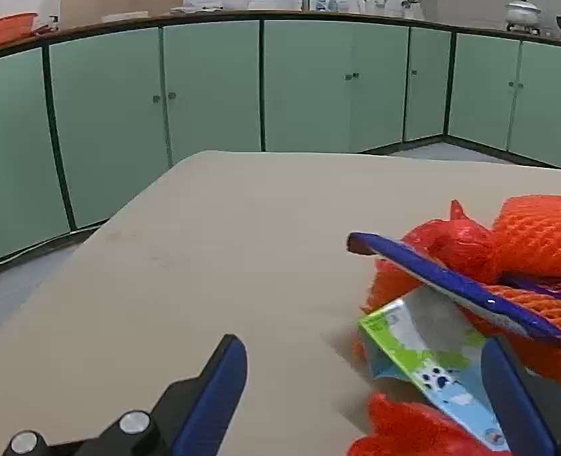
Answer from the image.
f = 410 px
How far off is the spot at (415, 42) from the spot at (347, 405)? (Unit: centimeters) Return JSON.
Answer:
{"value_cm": 233.6}
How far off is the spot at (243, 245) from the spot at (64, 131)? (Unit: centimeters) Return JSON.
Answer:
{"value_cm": 128.9}
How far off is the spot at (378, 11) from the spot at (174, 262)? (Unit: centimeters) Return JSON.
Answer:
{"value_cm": 276.0}
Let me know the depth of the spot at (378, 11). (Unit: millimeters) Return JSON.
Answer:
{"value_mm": 2513}
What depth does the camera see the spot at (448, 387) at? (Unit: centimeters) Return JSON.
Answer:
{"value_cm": 15.1}
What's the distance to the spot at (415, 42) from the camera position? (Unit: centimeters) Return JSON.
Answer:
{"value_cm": 209.6}
